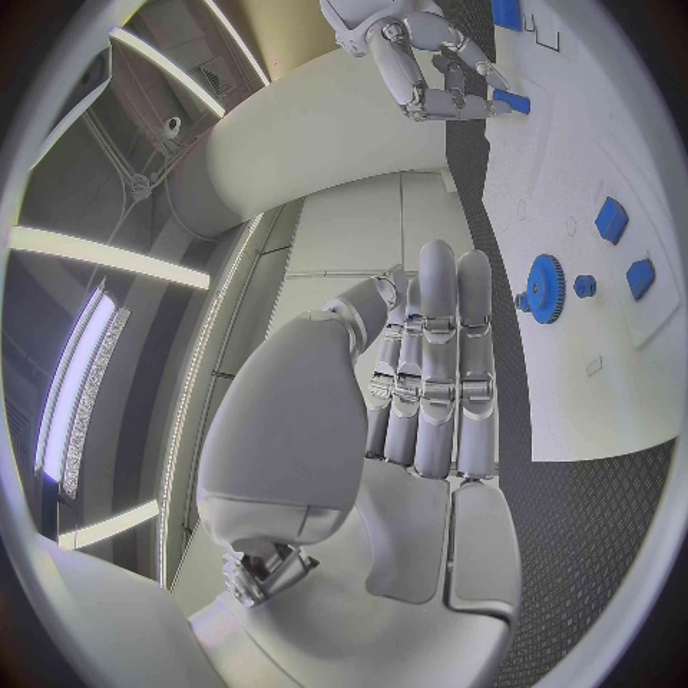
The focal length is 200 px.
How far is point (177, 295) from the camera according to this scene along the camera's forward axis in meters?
1.42

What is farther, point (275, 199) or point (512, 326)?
point (275, 199)

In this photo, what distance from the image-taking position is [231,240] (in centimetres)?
162.8

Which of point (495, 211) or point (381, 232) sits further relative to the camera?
point (381, 232)

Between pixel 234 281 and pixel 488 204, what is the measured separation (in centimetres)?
202.4

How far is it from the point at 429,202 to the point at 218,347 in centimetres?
207.0

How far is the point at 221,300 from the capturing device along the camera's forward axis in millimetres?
1532

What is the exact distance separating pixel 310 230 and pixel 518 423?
148.4 cm

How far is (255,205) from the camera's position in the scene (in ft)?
4.40

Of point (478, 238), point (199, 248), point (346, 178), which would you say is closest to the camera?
point (478, 238)

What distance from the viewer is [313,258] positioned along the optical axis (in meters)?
1.27

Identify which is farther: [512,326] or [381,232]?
[381,232]

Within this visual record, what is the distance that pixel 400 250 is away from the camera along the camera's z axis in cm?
111.9

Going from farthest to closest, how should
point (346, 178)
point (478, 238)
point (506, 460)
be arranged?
point (346, 178) → point (478, 238) → point (506, 460)

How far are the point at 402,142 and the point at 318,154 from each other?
51.5cm

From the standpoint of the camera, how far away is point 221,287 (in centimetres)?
150.9

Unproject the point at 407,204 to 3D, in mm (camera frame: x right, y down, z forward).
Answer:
(424, -800, 1202)

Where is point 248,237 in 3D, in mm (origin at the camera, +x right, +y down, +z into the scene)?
(-1002, -880, 1712)

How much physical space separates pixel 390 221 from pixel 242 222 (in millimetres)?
1463

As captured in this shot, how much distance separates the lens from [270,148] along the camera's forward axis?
3.143 feet

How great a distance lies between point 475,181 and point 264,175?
1.36 m

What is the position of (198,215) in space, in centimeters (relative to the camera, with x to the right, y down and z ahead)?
(-139.4, -97.3, 135.6)

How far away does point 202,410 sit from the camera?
1.52 metres
